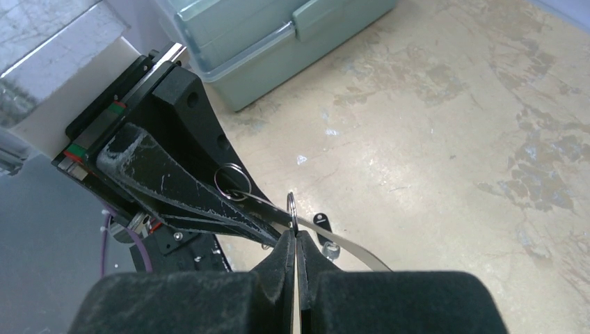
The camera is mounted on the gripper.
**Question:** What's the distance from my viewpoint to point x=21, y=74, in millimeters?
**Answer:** Around 73 mm

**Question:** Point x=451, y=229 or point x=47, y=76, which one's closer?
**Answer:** Point x=47, y=76

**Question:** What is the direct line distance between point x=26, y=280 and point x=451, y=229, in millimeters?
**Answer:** Around 669 mm

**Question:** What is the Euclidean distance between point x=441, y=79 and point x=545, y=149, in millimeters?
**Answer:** Around 191 mm

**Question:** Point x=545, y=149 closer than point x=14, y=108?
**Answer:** No

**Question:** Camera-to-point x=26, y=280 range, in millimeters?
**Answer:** Around 492 mm

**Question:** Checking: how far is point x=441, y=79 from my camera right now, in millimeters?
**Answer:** Around 520 mm

